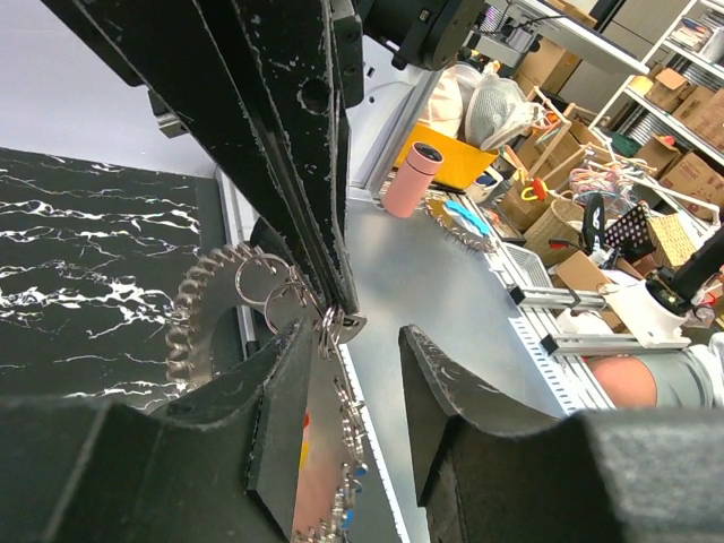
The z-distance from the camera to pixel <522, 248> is 2473 millimeters.
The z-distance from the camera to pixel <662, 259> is 2414 millimeters.
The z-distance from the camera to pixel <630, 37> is 3809 millimeters.
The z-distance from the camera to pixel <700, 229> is 2742 millimeters.
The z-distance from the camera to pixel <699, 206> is 2988 millimeters.
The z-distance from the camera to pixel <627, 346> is 832 millimeters.
